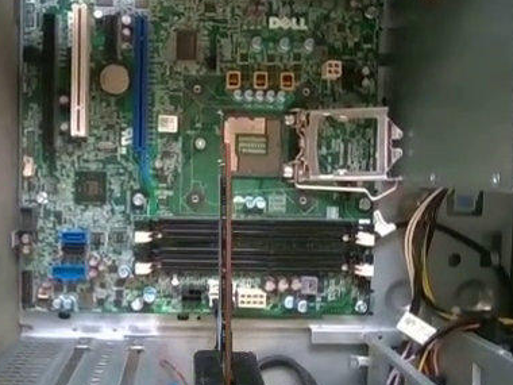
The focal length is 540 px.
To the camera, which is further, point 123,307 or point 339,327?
point 339,327

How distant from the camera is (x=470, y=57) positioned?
282 mm

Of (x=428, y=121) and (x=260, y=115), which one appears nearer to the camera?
(x=428, y=121)

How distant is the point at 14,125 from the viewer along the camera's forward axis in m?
0.340

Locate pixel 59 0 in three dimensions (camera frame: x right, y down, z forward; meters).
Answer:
(-0.133, -0.130, 0.349)

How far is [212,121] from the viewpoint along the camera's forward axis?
36.7cm

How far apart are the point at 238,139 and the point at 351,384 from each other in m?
0.198

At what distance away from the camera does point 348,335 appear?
1.282ft

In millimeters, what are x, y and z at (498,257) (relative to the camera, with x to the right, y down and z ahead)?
(174, 47, 409)

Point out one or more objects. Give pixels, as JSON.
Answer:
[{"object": "ram", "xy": [223, 224]}]

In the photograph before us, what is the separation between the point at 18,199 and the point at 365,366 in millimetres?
275

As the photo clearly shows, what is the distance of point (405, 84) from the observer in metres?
0.361

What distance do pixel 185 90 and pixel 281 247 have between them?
0.416 ft

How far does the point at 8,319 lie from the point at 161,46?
210mm

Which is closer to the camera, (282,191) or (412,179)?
(412,179)

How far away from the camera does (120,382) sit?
0.286 meters

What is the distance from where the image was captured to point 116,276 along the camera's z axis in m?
0.360

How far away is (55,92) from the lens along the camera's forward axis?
346 mm
